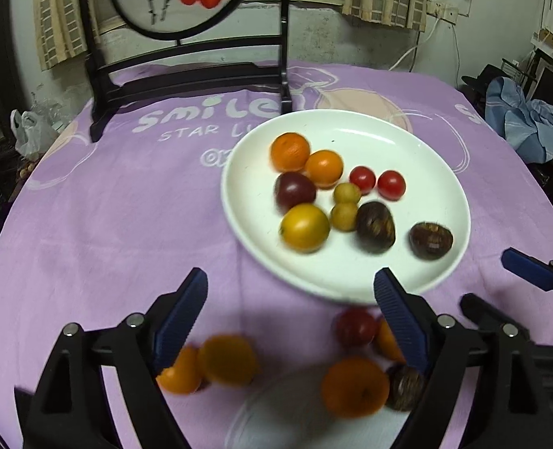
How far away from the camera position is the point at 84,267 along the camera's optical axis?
0.639 feet

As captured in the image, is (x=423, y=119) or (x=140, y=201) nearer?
(x=140, y=201)

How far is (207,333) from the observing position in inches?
6.80

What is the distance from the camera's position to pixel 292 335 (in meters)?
0.174

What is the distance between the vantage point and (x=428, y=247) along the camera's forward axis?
0.182 meters

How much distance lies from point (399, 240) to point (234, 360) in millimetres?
175

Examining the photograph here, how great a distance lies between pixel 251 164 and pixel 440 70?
119.7cm

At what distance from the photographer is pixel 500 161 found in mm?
282

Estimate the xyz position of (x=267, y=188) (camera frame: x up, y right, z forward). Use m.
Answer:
(0.036, -0.010, 0.251)

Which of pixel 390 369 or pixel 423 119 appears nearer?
pixel 390 369

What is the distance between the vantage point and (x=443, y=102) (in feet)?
1.218

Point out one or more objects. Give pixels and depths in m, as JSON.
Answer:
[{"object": "chestnut", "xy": [405, 387], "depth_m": 0.128}, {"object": "dark plum", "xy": [294, 190], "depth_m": 0.208}, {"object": "white plate", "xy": [424, 157], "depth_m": 0.261}, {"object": "yellow fruit", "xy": [304, 227], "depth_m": 0.185}, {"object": "red tomato", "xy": [355, 327], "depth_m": 0.153}]

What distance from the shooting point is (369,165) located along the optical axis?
27.6cm

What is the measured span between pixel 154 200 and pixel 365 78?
437mm

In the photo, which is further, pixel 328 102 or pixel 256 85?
pixel 256 85

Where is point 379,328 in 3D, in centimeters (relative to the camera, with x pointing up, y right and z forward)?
(-7.5, 7.1, 15.4)

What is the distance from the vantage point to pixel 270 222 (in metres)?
0.227

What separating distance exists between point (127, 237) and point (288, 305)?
0.553ft
